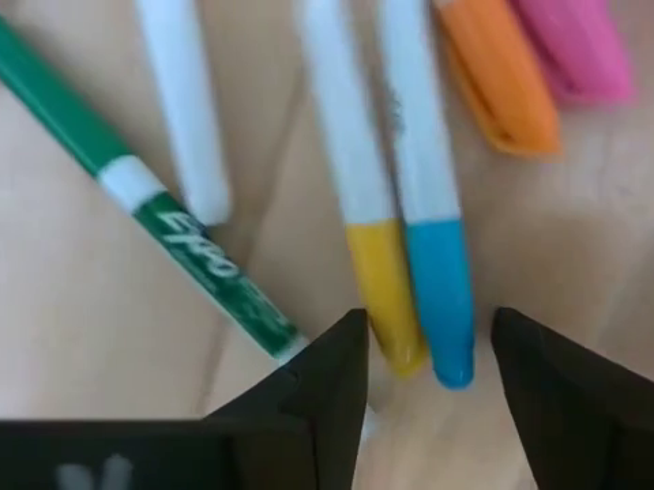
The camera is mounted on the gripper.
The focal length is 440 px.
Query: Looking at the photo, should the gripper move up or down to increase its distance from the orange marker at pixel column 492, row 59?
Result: down
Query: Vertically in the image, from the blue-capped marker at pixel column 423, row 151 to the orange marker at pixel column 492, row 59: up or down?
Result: up
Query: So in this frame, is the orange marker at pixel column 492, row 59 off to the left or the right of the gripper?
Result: right
